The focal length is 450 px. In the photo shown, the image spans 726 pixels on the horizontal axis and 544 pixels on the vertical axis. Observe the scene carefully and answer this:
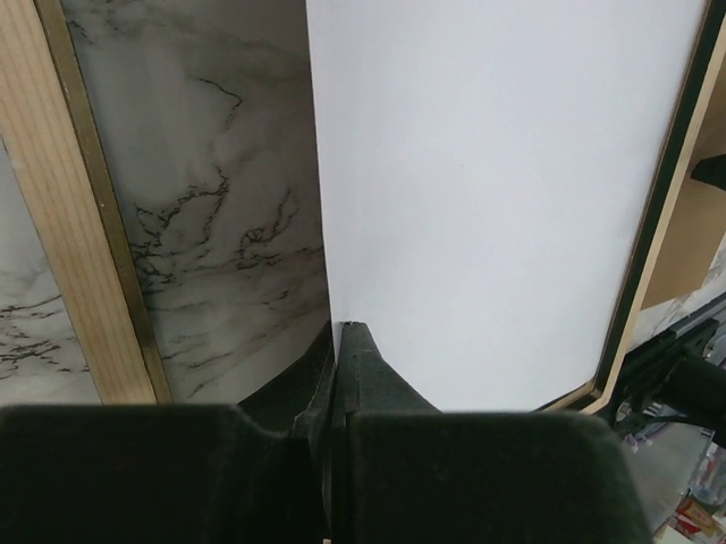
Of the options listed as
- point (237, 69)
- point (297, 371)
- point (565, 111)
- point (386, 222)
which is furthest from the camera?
point (565, 111)

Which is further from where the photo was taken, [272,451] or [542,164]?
[542,164]

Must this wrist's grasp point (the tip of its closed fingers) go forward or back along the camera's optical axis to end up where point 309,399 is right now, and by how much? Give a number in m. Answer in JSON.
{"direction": "back", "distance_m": 0.066}

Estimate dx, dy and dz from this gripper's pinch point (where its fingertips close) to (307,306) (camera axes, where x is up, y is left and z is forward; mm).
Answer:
(6, 19, 42)

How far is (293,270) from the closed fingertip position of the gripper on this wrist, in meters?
0.044

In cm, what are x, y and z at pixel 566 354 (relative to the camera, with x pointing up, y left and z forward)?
(-5.6, -14.6, 32.2)

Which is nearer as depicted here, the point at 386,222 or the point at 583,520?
the point at 583,520

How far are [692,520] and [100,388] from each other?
108.5cm

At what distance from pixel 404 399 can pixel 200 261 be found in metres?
0.103

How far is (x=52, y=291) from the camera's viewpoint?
0.136m

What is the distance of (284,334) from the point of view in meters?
0.190

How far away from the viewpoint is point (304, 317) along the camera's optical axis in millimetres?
192

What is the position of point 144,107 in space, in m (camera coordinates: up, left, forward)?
(0.050, 0.065, 0.129)

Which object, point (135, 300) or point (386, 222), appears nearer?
point (135, 300)

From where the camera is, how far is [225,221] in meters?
0.156

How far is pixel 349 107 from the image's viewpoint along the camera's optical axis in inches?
6.31

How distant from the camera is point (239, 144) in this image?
0.149 m

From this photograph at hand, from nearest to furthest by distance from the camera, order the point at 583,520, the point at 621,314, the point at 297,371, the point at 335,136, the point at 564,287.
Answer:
the point at 583,520, the point at 297,371, the point at 335,136, the point at 564,287, the point at 621,314

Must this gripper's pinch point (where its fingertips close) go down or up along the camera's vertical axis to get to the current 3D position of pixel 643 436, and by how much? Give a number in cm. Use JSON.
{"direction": "down", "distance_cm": 17.6}

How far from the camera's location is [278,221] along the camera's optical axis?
16.8 cm

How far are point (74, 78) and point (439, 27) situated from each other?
0.125m

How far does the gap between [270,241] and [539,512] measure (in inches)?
5.93

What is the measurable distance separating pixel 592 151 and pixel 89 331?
25.1cm

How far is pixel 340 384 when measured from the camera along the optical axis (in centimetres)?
9.1

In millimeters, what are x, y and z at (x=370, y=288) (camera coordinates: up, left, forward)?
(-5, -2, 197)

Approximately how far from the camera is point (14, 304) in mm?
131

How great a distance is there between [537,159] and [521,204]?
0.078ft
